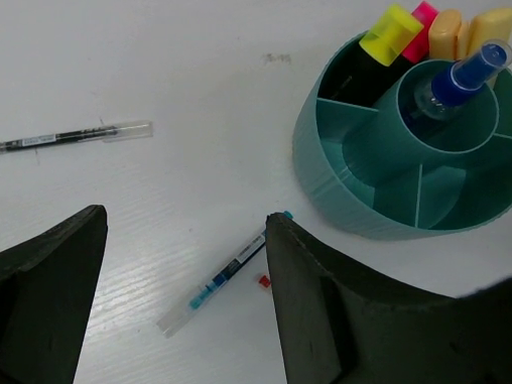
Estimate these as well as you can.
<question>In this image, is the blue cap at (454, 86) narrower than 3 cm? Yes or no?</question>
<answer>Yes.</answer>
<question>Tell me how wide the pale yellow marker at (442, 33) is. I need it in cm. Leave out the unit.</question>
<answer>1.5</answer>
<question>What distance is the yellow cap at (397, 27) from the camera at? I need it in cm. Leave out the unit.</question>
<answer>25.8</answer>
